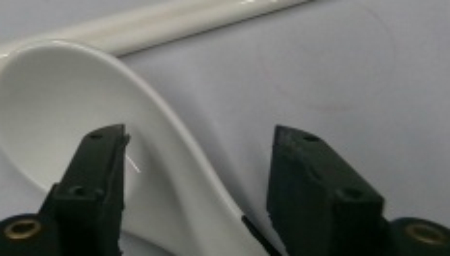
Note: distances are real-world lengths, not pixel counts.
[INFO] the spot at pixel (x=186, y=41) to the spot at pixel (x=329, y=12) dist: 4.5 centimetres
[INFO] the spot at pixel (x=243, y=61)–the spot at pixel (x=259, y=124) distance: 2.1 centimetres
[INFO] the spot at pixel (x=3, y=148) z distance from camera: 10.5 centimetres
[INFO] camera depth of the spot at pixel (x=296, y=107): 12.2 centimetres
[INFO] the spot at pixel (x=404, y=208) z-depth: 11.3 centimetres
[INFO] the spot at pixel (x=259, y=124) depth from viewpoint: 12.0 centimetres
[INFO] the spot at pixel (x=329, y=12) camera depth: 13.5 centimetres
